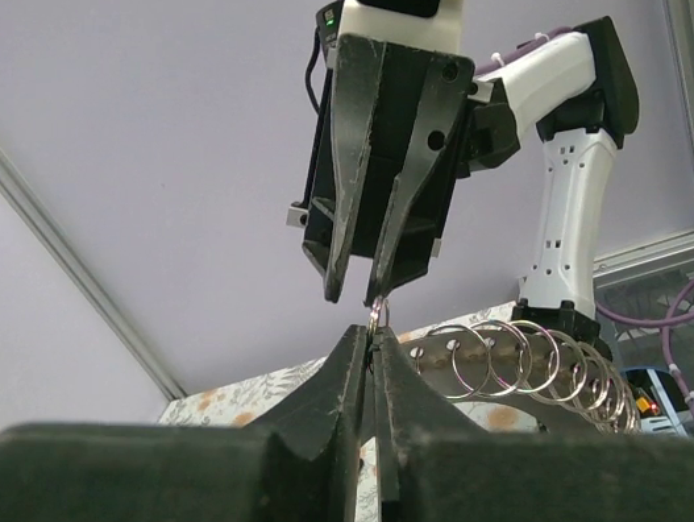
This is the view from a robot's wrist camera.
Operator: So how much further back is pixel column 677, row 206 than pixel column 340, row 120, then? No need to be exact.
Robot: 51cm.
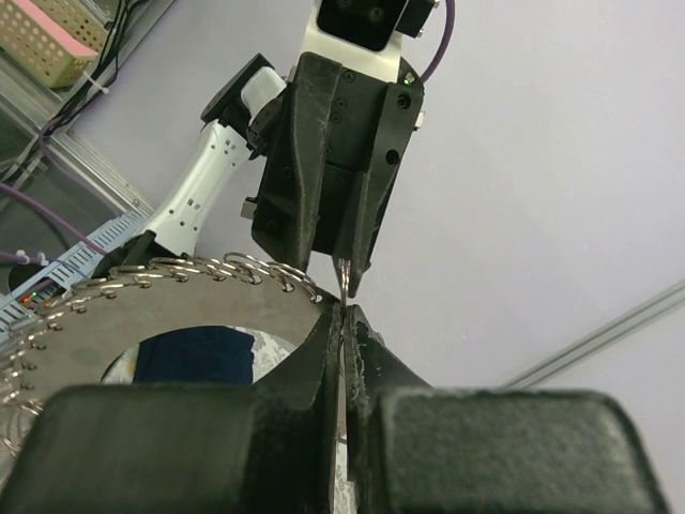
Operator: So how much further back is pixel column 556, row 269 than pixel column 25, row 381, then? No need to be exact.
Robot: 70cm.
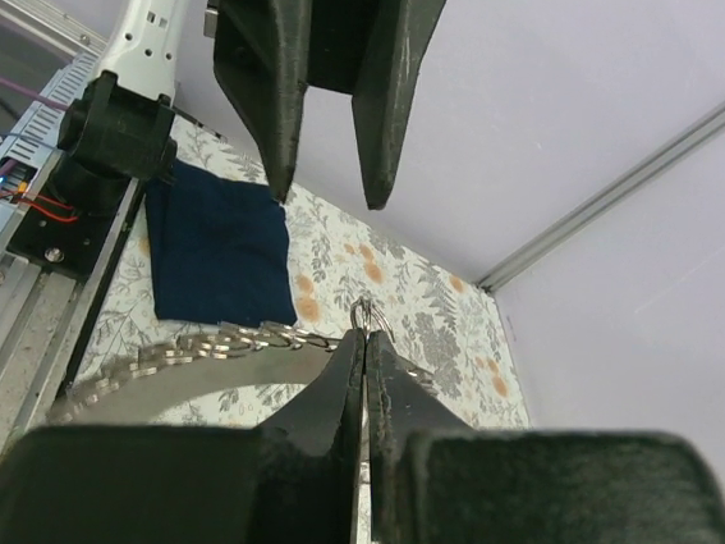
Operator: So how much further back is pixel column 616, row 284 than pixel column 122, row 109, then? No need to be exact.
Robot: 44cm.
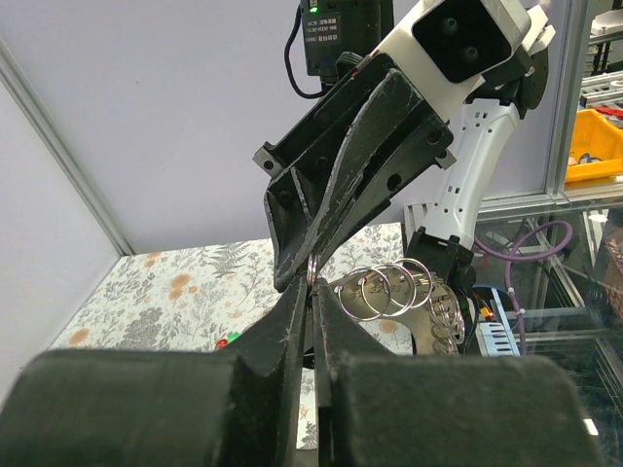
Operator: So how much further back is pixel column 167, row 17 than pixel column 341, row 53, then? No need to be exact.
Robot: 41cm.
